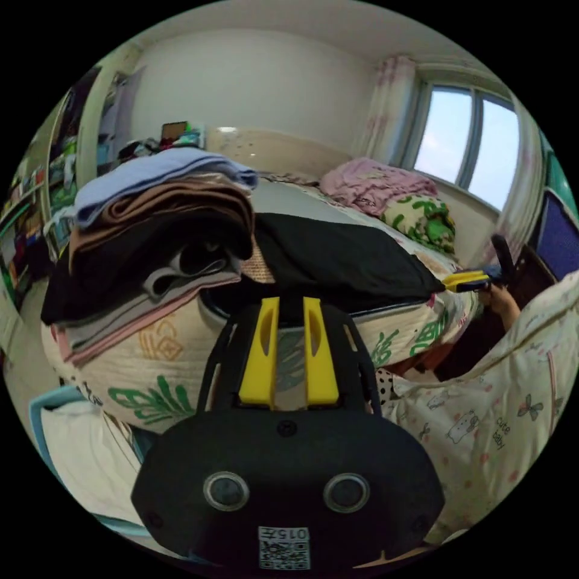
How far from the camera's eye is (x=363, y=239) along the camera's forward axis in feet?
1.981

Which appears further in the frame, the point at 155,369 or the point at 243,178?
the point at 243,178

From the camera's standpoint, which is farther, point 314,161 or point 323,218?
point 314,161

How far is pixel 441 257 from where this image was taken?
1.102 meters

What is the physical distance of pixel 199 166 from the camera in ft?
0.705

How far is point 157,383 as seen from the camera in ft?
0.683

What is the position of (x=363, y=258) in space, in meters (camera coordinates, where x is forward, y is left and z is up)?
(0.474, -0.214, 0.111)

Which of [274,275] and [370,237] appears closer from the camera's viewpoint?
[274,275]

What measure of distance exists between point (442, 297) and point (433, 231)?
112.3 centimetres

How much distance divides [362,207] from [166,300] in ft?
5.592

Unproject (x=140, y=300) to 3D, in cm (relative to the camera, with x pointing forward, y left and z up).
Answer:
(19.2, 22.5, -0.8)

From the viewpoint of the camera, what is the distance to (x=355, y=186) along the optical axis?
1434mm

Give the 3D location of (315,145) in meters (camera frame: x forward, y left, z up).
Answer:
(2.382, -0.432, 2.772)

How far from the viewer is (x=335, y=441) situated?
0.041m

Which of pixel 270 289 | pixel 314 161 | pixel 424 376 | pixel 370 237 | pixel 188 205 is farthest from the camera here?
pixel 314 161

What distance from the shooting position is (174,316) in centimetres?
23.4

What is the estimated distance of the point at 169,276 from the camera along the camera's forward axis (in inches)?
8.25

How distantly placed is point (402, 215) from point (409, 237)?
0.208m

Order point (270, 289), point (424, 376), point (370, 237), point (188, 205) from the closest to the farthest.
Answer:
point (188, 205)
point (270, 289)
point (370, 237)
point (424, 376)

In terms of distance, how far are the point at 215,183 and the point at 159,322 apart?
10.85 inches

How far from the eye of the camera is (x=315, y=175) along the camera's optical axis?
2795 millimetres

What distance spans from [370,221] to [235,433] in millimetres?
1392

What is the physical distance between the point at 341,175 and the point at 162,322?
2.194m
